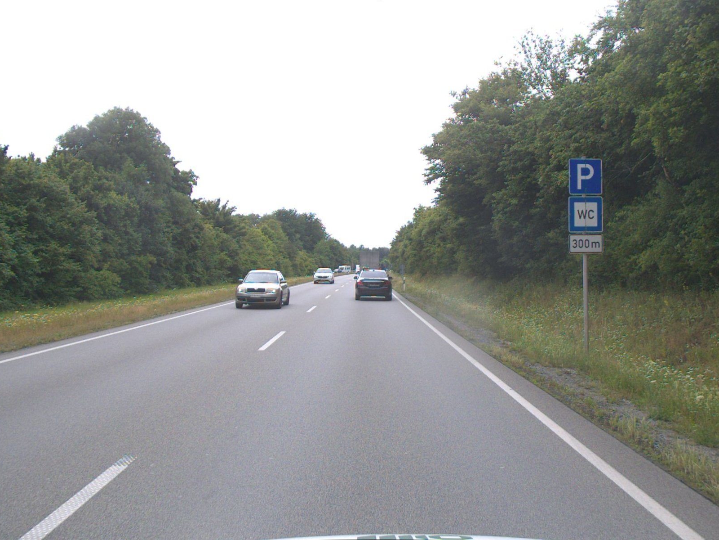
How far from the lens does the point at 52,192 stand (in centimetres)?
3836

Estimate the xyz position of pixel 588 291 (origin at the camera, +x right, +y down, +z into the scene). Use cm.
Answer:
(733, 66, 2309)

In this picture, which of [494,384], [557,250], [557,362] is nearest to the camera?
[494,384]

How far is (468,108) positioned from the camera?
35.6m

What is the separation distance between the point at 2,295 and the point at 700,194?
29.1 meters

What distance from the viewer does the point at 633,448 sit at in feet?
20.7

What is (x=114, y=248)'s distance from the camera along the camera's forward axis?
45369 millimetres

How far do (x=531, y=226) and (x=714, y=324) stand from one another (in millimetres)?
16352

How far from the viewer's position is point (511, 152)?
28.1m

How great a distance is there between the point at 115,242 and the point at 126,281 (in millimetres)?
2616

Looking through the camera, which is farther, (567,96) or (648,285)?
(567,96)

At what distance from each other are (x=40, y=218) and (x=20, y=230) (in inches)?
72.0

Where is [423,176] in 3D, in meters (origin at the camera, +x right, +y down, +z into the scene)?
(3.49, -4.84, 39.34)

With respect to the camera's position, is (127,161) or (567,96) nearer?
(567,96)

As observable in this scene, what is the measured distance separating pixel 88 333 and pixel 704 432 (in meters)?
13.9

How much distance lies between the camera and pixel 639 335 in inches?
621

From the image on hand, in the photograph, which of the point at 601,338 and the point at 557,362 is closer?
the point at 557,362

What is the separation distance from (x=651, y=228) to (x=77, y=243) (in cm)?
3031

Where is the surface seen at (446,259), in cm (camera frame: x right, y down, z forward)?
(747, -86, 6190)

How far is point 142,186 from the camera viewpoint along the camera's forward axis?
52414mm

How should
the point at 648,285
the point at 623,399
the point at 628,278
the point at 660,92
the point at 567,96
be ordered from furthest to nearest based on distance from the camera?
the point at 567,96, the point at 628,278, the point at 648,285, the point at 660,92, the point at 623,399

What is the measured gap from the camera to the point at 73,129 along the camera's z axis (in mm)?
62316

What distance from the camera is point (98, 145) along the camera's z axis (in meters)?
59.6
